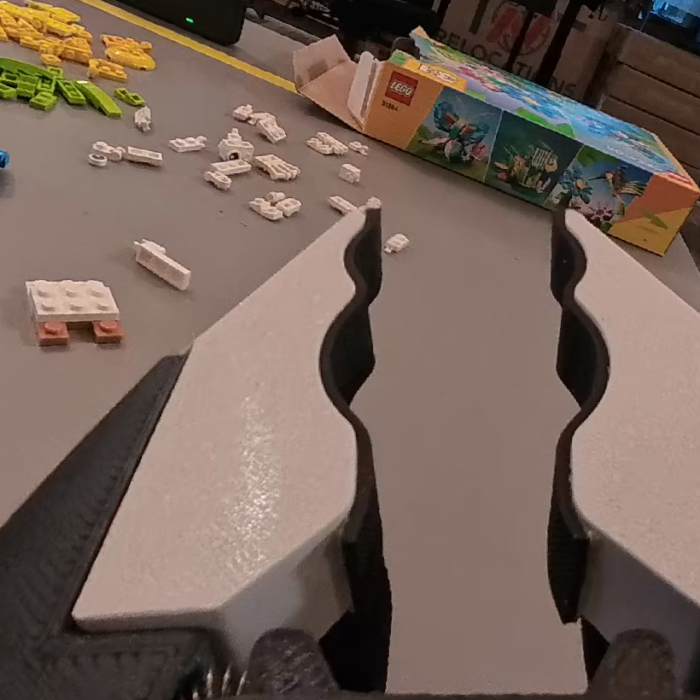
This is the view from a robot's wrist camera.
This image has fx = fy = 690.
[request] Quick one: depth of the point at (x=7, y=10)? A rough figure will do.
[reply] Approx. 48 centimetres
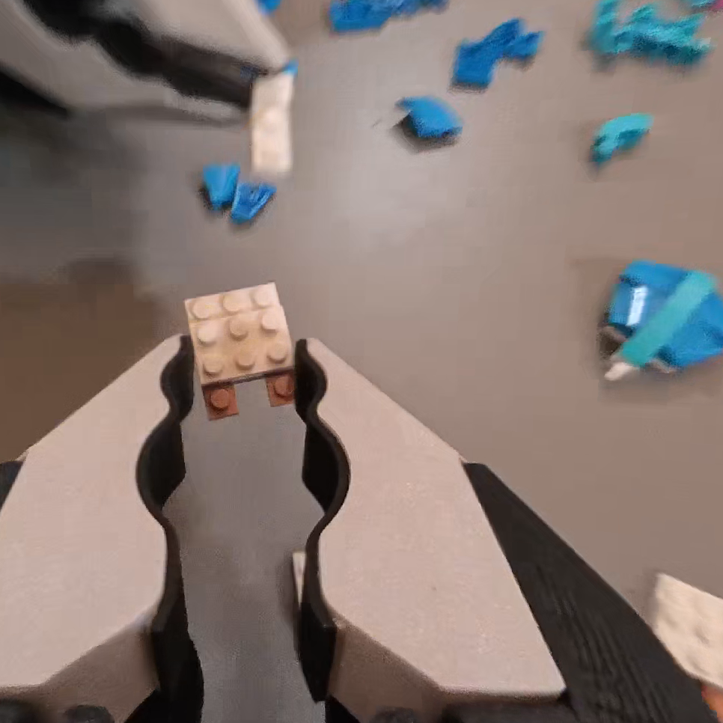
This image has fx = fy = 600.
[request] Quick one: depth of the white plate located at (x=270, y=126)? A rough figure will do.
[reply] Approx. 13 centimetres
